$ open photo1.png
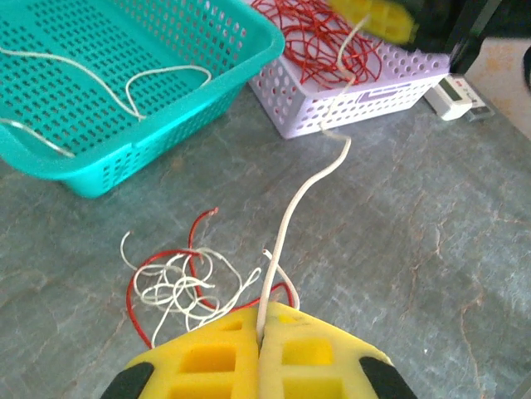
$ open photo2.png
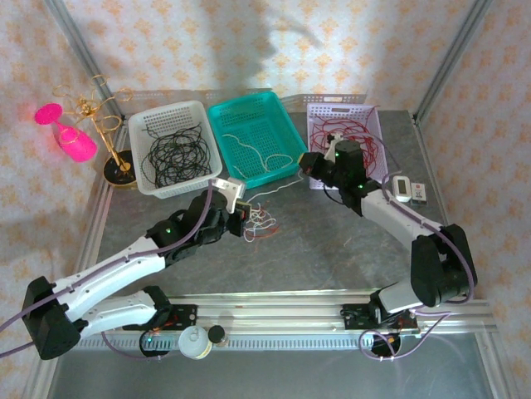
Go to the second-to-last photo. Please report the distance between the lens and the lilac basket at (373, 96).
38.6 cm
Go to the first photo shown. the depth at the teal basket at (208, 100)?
25.3 cm
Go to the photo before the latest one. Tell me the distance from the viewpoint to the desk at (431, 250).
37.3 cm
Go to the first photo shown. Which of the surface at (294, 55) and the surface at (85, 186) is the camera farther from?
The surface at (294, 55)
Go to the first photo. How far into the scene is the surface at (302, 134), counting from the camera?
40.1 cm
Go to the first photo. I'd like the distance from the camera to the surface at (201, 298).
27.6 cm
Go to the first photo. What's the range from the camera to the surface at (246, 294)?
29.3 cm
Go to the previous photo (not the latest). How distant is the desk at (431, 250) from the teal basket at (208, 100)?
29.8 cm
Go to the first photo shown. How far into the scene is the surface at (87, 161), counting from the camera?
20.1 cm
